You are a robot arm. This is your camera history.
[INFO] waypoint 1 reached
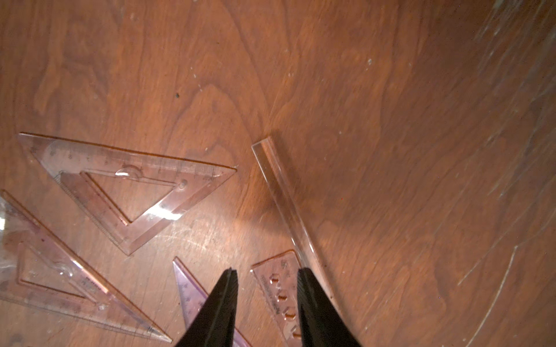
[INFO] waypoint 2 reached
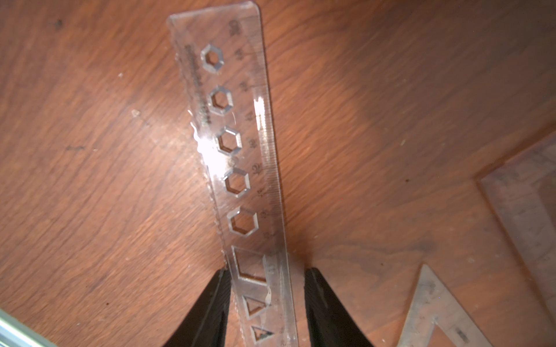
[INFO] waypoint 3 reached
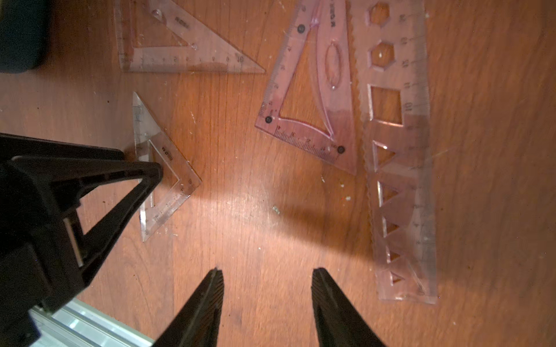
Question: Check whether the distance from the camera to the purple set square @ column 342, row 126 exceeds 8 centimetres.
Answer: yes

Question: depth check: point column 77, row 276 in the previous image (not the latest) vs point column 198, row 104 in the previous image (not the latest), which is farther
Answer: point column 77, row 276 in the previous image (not the latest)

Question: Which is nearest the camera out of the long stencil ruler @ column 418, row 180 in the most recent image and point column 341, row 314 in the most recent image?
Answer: point column 341, row 314 in the most recent image

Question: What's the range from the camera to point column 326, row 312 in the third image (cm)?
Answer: 7.7 centimetres

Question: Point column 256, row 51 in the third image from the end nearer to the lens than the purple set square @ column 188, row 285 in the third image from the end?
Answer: yes

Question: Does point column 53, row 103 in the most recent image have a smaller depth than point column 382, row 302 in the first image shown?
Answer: no

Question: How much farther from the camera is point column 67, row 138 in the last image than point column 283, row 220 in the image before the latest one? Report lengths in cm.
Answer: 9.0 centimetres

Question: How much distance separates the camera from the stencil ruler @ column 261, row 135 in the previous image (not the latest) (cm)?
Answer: 8.0 centimetres

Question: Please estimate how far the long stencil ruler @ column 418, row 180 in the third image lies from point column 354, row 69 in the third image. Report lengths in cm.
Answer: 6.6 centimetres

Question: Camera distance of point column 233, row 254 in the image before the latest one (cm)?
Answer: 9.7 centimetres

